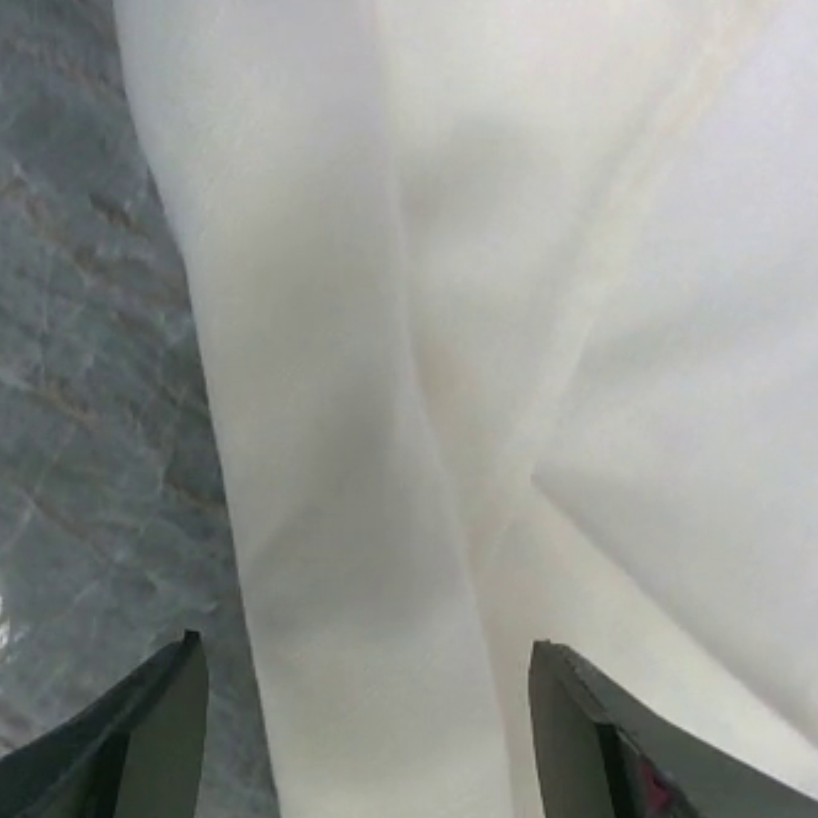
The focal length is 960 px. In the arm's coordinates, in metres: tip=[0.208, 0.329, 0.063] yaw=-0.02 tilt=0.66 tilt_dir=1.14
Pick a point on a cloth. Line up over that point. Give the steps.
Cloth: at (664, 288)
Spot straight below the gripper: (320, 604)
Offset right in the image ≈ 0.080 m
Offset up in the image ≈ 0.055 m
Image right, in the arm's axes = (cos(yaw), sin(yaw)) = (cos(-0.02), sin(-0.02)) = (1.000, -0.020)
Image up, in the arm's axes = (-sin(yaw), cos(yaw)) = (0.020, 1.000)
Move = offset right · image right + offset up · image up = 0.080 · (1.000, -0.020) + 0.055 · (0.020, 1.000) = (0.081, 0.053) m
Target = tip + move = (0.208, 0.329) + (0.081, 0.053) = (0.289, 0.382) m
Length of the move = √(0.081² + 0.053²) = 0.097 m
Lined up before the move (within 0.02 m)? 0.097 ≥ 0.02, so no
